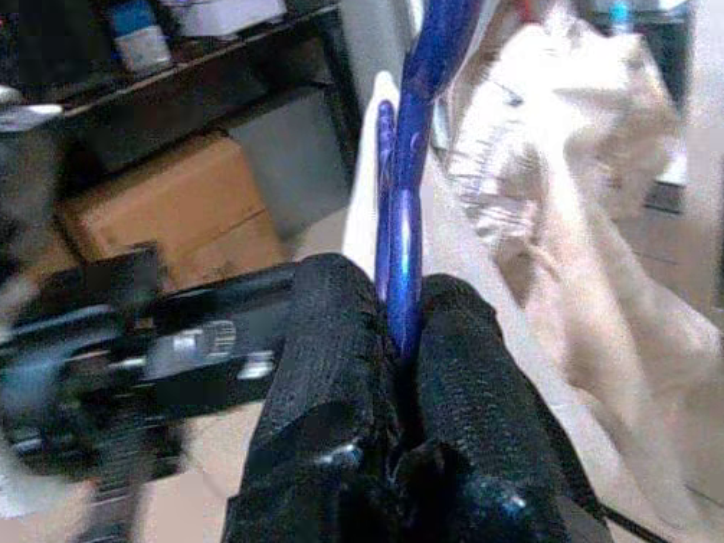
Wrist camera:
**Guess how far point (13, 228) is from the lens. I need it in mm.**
~134 millimeters

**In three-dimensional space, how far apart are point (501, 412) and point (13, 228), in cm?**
~12.3 centimeters

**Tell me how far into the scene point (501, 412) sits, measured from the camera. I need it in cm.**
~6.4 centimeters

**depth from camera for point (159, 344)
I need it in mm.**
~145 millimeters

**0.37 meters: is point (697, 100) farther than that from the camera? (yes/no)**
yes

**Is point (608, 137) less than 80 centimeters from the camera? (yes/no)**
yes

